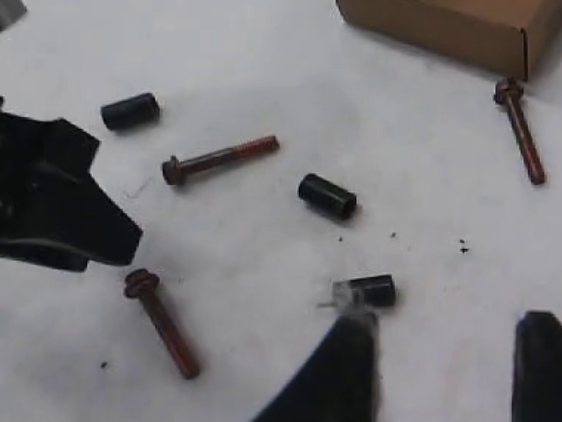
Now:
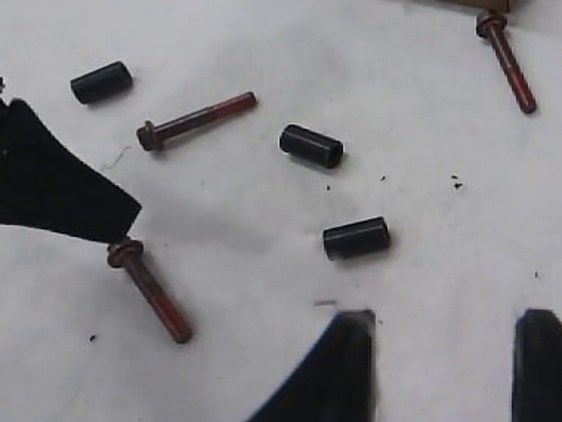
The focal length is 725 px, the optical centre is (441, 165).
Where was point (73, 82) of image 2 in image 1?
[103, 108]
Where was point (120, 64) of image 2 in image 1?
[150, 95]
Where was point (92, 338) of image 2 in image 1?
[103, 365]
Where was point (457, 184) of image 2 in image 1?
[464, 248]
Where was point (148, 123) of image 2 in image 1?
[173, 158]
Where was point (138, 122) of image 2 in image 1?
[163, 155]
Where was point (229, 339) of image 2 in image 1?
[235, 380]
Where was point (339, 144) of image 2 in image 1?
[354, 197]
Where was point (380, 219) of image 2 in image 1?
[388, 277]
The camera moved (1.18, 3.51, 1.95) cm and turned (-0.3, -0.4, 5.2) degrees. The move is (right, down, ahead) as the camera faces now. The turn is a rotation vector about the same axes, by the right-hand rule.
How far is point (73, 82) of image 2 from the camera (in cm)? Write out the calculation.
Match in image 1: (103, 108)
Lens distortion: small
Corrected for the turn = (103, 108) rotated by (0.3, 0.4, -5.2) degrees = (105, 135)
Shift in y = 135 - 82 = 53 px
Pixels from centre = 135 - 165 = -30 px
Depth = (focal length * move down - pixels from centre * move ahead) / shift = (725 * 3.51 - (-30) * 1.95) / 53 = (2544.75 - (-58.5)) / 53 = 2603.25 / 53 = 49.1 cm
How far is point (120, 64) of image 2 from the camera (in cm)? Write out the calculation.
Match in image 1: (150, 95)
Lens distortion: small
Corrected for the turn = (150, 95) rotated by (0.3, 0.4, -5.2) degrees = (150, 118)
Shift in y = 118 - 64 = 54 px
Pixels from centre = 118 - 165 = -47 px
Depth = (focal length * move down - pixels from centre * move ahead) / shift = (725 * 3.51 - (-47) * 1.95) / 54 = (2544.75 - (-91.65)) / 54 = 2636.4 / 54 = 48.8 cm
